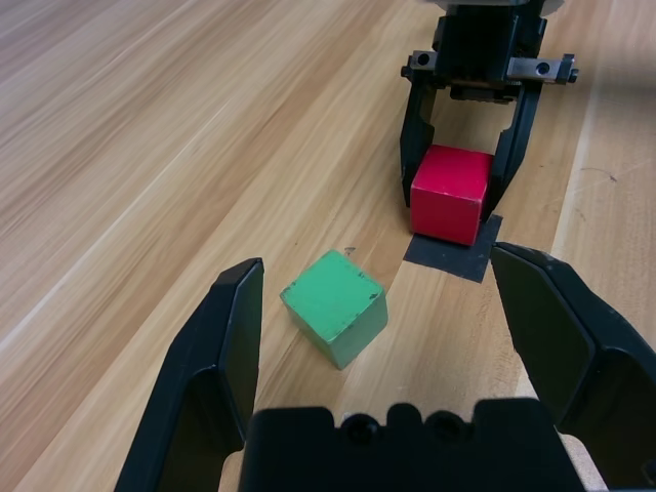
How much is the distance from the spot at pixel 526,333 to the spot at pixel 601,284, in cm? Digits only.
16.2
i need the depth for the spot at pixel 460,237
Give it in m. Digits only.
0.244
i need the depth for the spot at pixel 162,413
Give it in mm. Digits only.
69
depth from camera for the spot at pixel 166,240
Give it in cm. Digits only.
29.3
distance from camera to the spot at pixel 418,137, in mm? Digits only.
241
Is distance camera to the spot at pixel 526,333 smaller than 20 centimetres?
Yes
